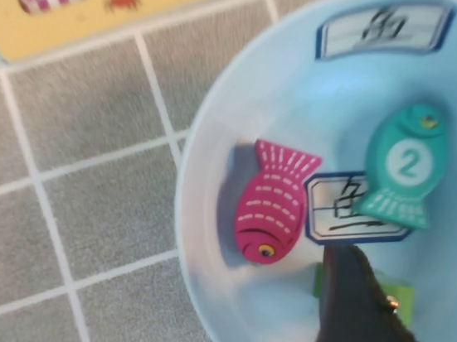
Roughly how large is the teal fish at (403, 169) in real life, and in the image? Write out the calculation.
True size ≈ 4.0 cm
Edge pixels: (389, 221), (421, 104)
Apparent size = √((421 − 389)² + (221 − 104)²) = 121 px
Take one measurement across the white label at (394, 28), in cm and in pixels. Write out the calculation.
True size ≈ 3.6 cm
Edge pixels: (319, 33), (446, 25)
Apparent size = √((446 − 319)² + (33 − 25)²) = 127 px
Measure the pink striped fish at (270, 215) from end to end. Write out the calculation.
True size ≈ 3.8 cm
Edge pixels: (257, 262), (290, 148)
Apparent size = √((290 − 257)² + (262 − 148)²) = 119 px
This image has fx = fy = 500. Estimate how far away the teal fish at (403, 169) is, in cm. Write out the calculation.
Distance = focal length × true size / apparent size = 500 × 4.0 / 121 = 16.5 cm
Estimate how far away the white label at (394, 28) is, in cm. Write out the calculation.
Distance = focal length × true size / apparent size = 500 × 3.6 / 127 = 14.2 cm
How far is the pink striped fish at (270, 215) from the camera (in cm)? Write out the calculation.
Distance = focal length × true size / apparent size = 500 × 3.8 / 119 = 16.0 cm
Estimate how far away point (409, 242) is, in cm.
17.7
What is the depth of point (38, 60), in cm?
17.5
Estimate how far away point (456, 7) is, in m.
0.135
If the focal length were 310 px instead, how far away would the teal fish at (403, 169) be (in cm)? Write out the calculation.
Distance = focal length × true size / apparent size = 310 × 4.0 / 121 = 10.2 cm
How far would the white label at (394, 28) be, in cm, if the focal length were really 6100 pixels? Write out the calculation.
Distance = focal length × true size / apparent size = 6100 × 3.6 / 127 = 172.9 cm
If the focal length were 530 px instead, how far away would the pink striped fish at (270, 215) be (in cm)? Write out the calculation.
Distance = focal length × true size / apparent size = 530 × 3.8 / 119 = 16.9 cm
